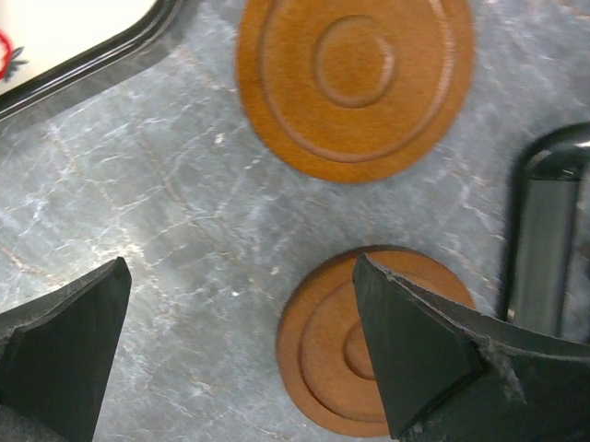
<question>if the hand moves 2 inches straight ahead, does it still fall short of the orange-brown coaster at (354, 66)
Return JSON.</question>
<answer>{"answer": true}</answer>
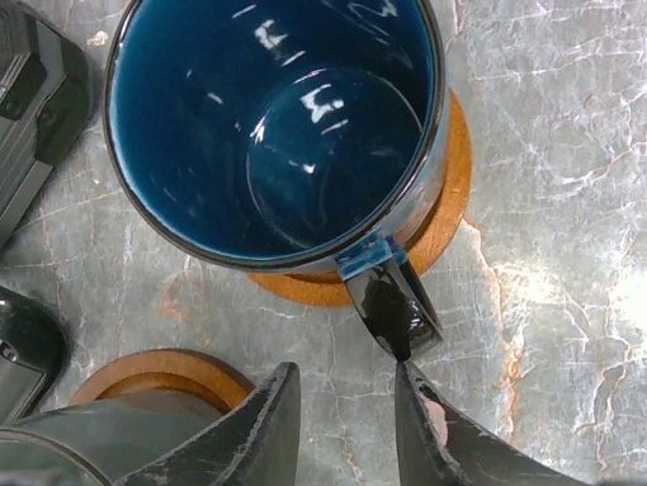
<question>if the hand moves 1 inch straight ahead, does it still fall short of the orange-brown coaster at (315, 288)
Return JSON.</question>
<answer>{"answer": true}</answer>
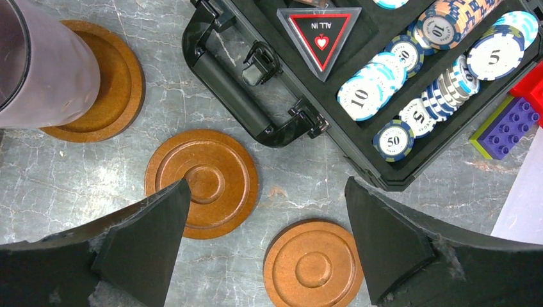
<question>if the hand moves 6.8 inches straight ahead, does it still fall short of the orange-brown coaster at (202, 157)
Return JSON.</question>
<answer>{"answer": false}</answer>
